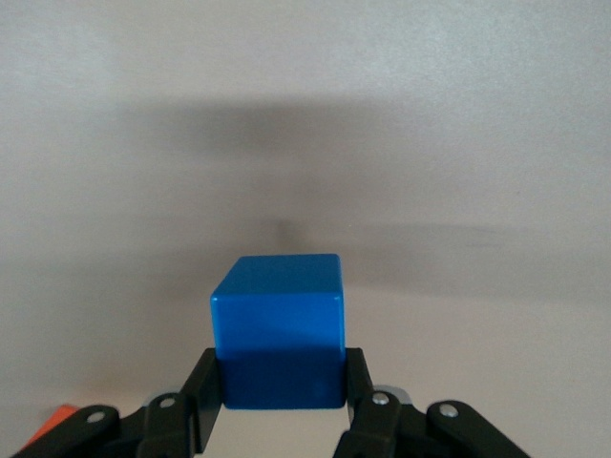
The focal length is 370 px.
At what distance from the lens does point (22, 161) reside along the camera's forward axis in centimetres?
27.2

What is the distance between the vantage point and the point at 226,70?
0.232m

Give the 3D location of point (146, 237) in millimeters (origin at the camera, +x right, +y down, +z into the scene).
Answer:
(-124, 5, 282)

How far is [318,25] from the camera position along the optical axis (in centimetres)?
21.7

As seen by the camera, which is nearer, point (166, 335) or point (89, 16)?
point (89, 16)

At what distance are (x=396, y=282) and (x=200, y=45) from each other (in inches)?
8.11

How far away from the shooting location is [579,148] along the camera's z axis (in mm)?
223

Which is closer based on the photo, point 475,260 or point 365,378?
point 365,378

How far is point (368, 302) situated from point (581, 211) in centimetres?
15.3

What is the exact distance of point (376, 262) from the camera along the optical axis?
26.4 centimetres

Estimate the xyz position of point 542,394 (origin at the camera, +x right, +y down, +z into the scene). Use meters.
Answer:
(0.186, 0.130, 0.290)

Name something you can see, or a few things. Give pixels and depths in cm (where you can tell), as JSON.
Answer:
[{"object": "blue block", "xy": [280, 329], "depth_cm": 14.0}, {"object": "orange-red cube", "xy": [52, 423]}]

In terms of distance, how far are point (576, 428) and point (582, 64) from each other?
10.93 inches

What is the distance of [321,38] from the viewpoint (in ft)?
0.719

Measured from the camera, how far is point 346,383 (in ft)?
0.468

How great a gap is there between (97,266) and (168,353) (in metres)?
0.095

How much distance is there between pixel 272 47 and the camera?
22.4 centimetres

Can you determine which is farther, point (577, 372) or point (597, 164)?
point (577, 372)
